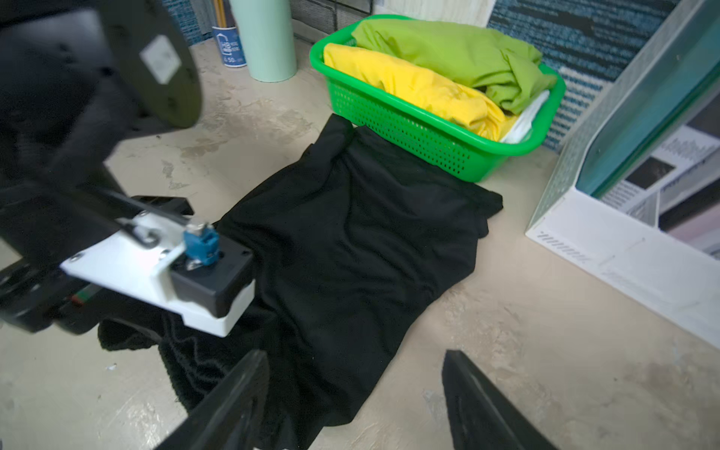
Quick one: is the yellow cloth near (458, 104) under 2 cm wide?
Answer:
No
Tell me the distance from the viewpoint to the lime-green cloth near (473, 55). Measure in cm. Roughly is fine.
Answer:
37
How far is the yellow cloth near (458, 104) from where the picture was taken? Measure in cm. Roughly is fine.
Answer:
33
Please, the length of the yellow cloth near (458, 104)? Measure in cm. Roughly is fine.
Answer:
31
